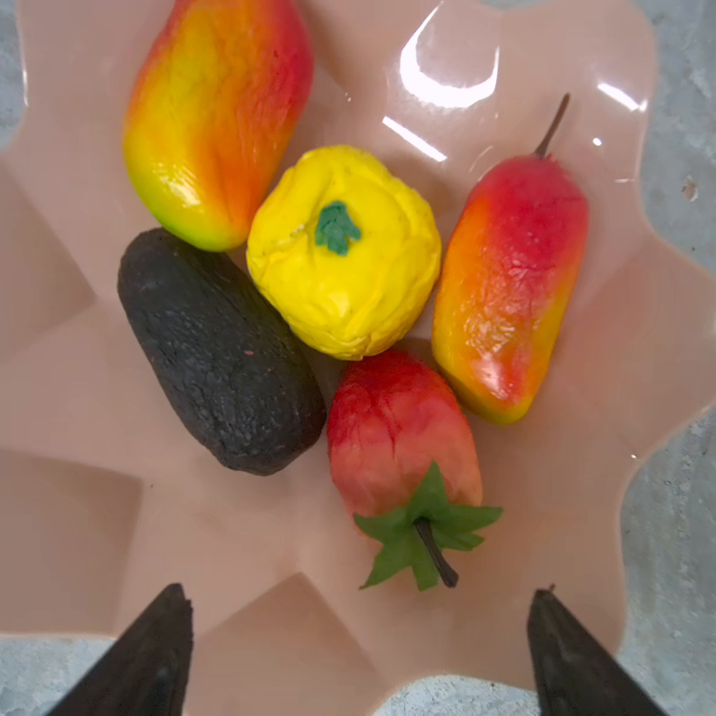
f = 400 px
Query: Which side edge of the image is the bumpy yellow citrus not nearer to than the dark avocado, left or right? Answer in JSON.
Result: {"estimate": "left"}
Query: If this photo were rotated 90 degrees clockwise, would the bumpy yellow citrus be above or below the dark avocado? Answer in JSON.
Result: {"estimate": "below"}
